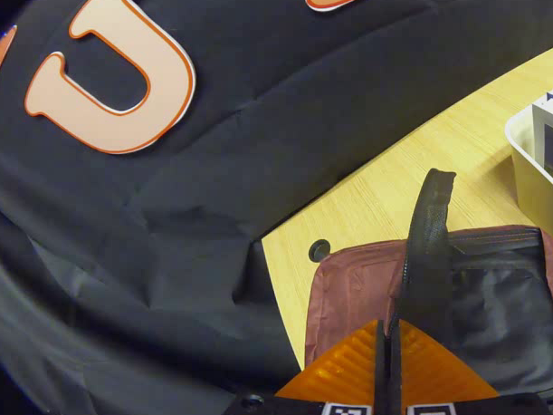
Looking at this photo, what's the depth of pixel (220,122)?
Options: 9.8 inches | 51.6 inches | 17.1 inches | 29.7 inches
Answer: 17.1 inches
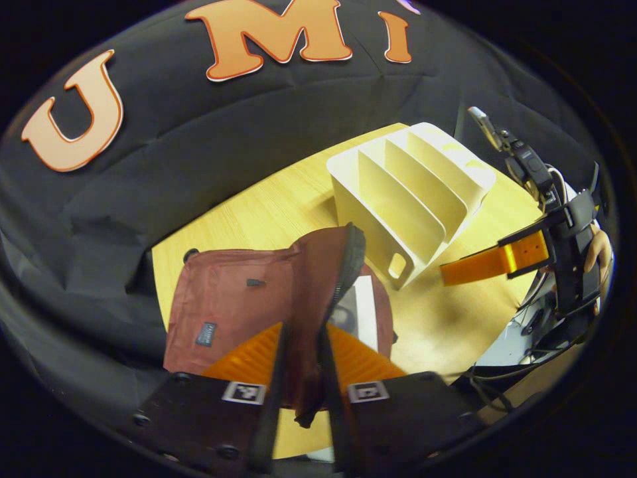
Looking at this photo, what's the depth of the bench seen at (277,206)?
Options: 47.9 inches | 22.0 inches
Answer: 22.0 inches
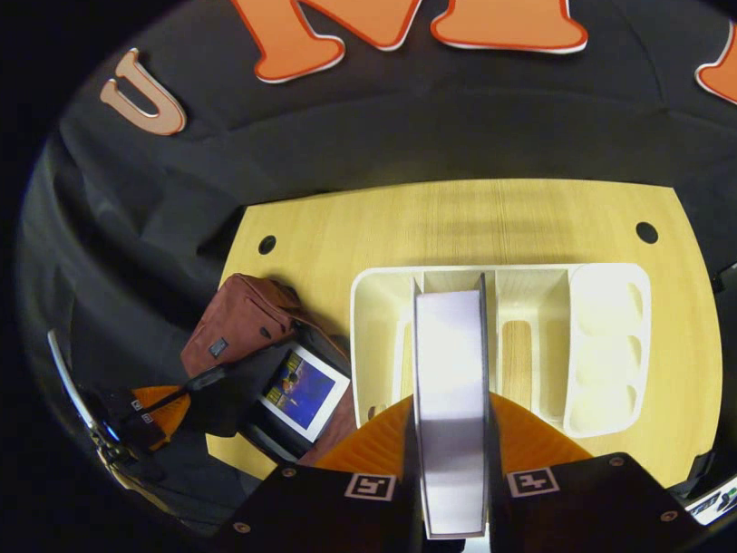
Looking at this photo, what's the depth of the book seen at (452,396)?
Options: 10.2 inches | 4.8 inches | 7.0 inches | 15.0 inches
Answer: 4.8 inches
